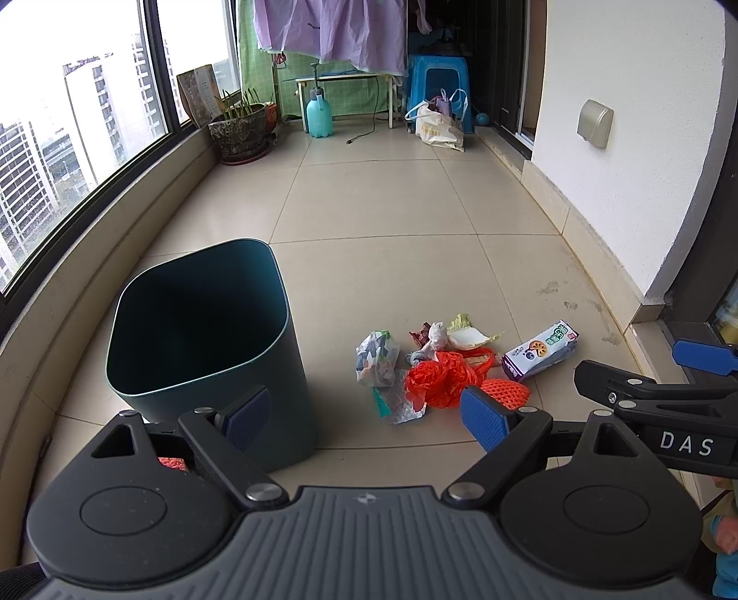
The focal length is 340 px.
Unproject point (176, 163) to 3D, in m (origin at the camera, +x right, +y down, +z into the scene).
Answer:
(-0.776, -0.585, 1.154)

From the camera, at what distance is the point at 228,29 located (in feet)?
5.016

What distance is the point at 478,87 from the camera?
5.033 ft

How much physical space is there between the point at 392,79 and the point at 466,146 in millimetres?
531

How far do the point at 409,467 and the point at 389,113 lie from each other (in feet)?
5.584

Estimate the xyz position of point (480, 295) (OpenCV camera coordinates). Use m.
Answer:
(0.258, -0.027, 0.757)

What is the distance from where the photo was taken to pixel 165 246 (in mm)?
984

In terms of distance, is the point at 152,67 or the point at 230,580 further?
the point at 152,67

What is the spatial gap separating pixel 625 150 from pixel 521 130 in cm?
100.2

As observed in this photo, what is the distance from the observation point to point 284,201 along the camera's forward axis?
112.6 centimetres

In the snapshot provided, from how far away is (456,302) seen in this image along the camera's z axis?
2.440ft

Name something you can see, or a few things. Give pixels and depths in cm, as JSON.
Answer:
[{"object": "bin", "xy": [203, 332], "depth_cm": 50.8}]

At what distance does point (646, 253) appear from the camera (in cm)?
56.5

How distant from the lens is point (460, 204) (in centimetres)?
106.4

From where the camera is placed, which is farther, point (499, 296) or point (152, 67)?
point (152, 67)

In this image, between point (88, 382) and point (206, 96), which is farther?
point (206, 96)

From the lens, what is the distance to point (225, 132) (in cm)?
132.0

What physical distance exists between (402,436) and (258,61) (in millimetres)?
2003
